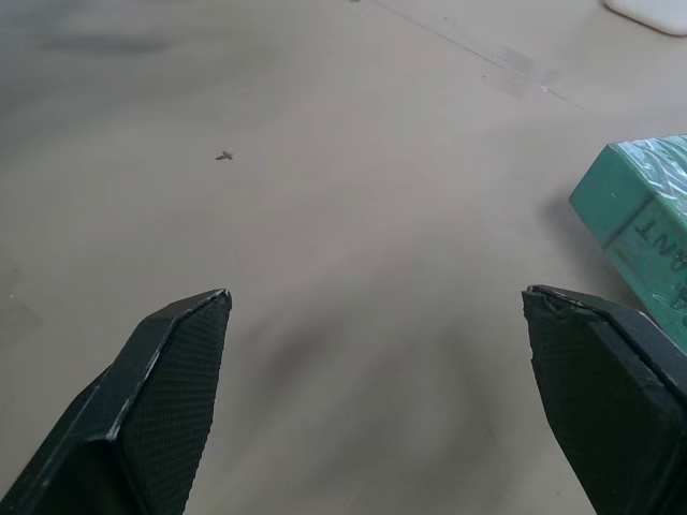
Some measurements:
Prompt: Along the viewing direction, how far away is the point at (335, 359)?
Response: The point at (335, 359) sits about 13.1 centimeters away.

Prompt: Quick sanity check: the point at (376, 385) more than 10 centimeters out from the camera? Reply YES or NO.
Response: YES

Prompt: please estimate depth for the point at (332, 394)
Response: Looks like 12.4 centimeters.

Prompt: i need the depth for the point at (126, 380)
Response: That's 6.2 centimeters.

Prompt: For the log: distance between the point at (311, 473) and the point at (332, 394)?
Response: Looks like 2.3 centimeters.

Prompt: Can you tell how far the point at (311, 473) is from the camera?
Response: I'd say 10.8 centimeters.

